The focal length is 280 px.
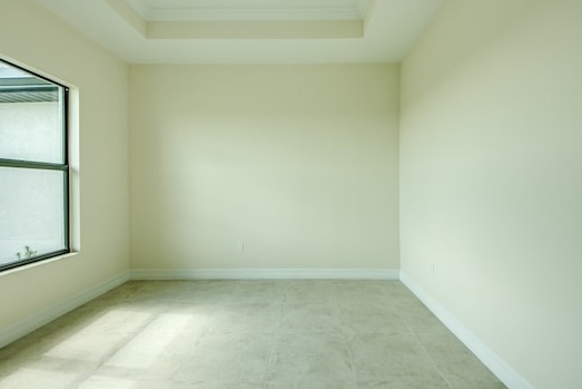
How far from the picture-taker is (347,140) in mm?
3705

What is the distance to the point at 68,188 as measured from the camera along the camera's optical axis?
294 centimetres

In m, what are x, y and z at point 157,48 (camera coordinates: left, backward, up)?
(1.54, -3.27, 1.69)

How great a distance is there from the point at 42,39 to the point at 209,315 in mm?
2889

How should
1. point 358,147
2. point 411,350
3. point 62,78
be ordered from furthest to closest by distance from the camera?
point 358,147 > point 62,78 > point 411,350

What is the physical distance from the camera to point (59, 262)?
2.71 metres

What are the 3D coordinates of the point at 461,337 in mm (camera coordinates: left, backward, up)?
(-1364, -2265, -1135)

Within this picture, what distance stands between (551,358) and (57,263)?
147 inches

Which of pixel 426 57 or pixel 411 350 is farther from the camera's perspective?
pixel 426 57

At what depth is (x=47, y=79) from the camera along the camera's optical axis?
2658 millimetres

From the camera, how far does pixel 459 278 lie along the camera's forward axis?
2.32m

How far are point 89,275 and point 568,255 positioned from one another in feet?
13.0

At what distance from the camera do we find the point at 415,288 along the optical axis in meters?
3.21

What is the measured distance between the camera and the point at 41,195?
2.68 meters

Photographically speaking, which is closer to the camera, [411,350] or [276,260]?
[411,350]

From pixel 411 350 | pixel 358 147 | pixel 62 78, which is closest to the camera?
pixel 411 350

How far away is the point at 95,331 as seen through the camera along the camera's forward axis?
2.44 meters

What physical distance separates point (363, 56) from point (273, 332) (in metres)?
3.21

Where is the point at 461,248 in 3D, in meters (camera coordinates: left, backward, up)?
(-1.38, -2.28, -0.43)

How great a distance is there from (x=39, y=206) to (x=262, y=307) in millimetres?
2297

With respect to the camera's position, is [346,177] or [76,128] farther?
[346,177]

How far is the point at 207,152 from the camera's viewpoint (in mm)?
3743

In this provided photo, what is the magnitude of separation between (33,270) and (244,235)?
2.05 meters
